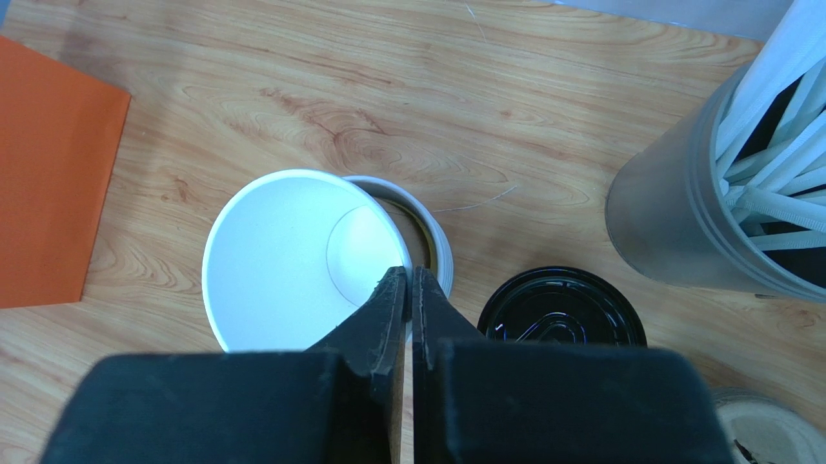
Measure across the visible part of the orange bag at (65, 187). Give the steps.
Real span ≈ 21.6 cm
Endpoints: (65, 65), (65, 303)
Span in pixels = 303 − 65 = 238 px
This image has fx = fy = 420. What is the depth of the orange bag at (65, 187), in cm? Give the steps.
Depth = focal length × real span ÷ span in pixels = 420 × 21.6 ÷ 238 = 38.1 cm
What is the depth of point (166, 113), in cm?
40.3
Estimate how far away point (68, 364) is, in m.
0.399
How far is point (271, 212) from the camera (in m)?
0.177
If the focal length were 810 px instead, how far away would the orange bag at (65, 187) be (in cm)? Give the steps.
Depth = focal length × real span ÷ span in pixels = 810 × 21.6 ÷ 238 = 73.5 cm
